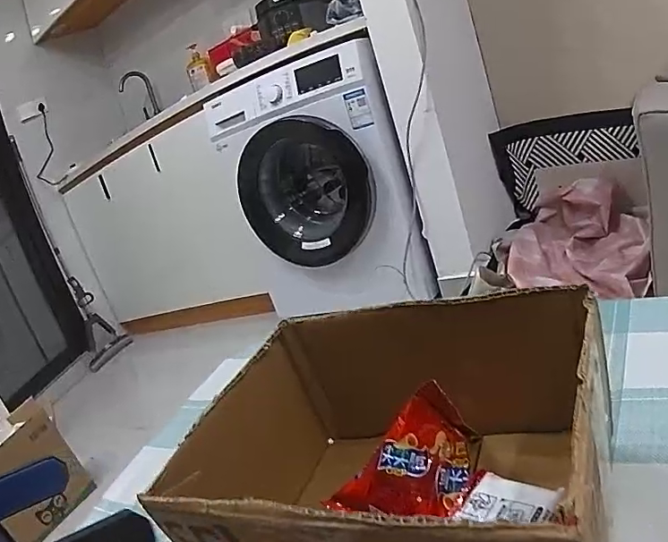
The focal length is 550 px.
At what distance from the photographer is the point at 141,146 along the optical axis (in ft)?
6.787

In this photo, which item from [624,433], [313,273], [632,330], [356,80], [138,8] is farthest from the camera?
[138,8]

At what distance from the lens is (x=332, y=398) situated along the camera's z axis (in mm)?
336

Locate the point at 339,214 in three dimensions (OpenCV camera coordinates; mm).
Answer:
(14, -181, 1756)

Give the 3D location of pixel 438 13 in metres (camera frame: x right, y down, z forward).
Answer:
(0.277, -0.860, 1.651)

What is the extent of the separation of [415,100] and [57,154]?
1.879 meters

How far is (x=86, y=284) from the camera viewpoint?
8.460 ft

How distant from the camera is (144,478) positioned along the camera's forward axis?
0.380 m

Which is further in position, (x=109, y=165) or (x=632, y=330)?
(x=109, y=165)

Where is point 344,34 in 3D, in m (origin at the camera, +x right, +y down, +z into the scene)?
(-0.009, -0.692, 1.503)

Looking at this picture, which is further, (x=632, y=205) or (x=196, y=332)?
(x=196, y=332)

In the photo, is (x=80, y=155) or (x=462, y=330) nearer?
(x=462, y=330)

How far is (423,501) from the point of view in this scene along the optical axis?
0.237 meters

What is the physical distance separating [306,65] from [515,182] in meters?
0.861

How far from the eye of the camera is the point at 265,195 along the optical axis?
1.744 m

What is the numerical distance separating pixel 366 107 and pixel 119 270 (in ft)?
5.010

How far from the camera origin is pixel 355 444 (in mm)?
336

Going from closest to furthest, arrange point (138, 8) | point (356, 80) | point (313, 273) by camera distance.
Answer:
point (356, 80)
point (313, 273)
point (138, 8)

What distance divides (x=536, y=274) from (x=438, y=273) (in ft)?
1.028

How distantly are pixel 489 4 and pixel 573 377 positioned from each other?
2.063 m

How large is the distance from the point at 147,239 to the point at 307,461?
2.125 metres

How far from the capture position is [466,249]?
5.350 ft

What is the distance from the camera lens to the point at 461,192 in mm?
1603
